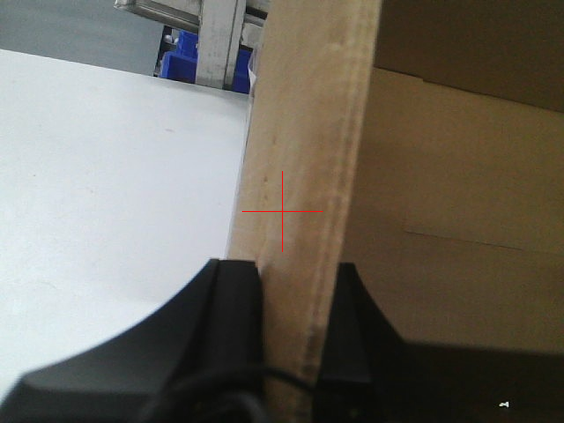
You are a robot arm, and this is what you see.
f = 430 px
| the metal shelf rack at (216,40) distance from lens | 0.693 m |
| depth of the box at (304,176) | 0.090 m |
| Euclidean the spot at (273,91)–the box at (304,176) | 0.078 m |
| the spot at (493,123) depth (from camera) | 0.388 m |
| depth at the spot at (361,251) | 0.357 m |
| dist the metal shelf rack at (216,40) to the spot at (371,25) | 0.656 m |
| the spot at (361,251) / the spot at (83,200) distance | 0.387 m |
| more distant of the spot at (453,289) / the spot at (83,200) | The spot at (83,200) |
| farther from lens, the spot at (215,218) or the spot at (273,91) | The spot at (215,218) |
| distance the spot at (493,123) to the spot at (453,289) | 0.150 m |
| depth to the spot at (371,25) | 0.081 m |
